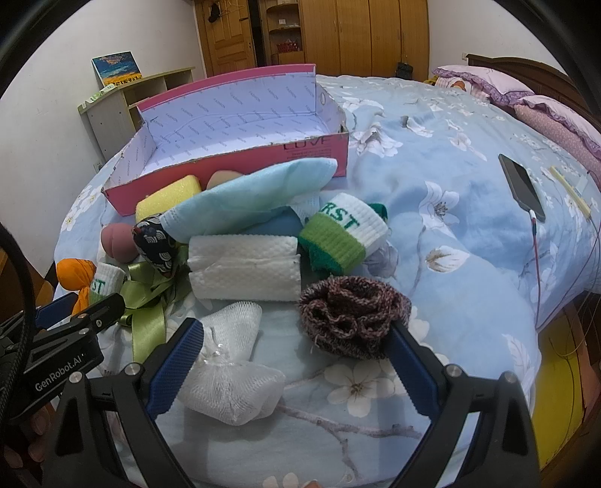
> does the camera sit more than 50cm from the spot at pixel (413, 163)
No
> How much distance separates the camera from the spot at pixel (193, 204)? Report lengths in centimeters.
13.6cm
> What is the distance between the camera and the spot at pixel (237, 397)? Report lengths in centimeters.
9.5cm
